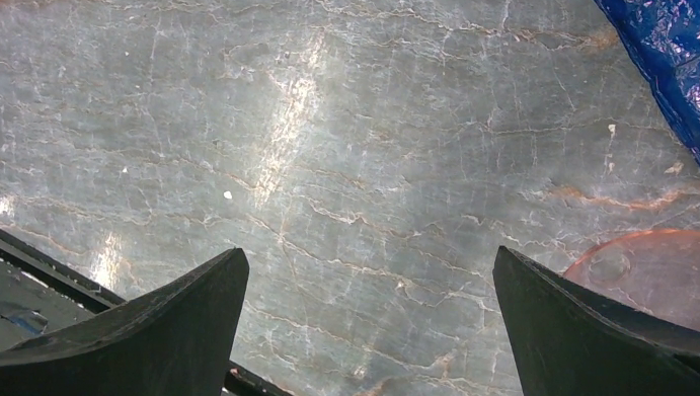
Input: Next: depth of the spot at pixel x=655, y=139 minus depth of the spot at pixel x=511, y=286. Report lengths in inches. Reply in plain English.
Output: About 5.5 inches.
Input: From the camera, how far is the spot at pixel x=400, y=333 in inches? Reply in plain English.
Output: It's roughly 13.9 inches from the lens.
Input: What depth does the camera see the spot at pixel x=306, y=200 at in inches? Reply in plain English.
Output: It's about 13.7 inches away.
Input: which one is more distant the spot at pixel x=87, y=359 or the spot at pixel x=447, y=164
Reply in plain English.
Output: It's the spot at pixel x=447, y=164.
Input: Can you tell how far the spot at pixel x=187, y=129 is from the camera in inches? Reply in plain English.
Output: I'd estimate 14.2 inches.
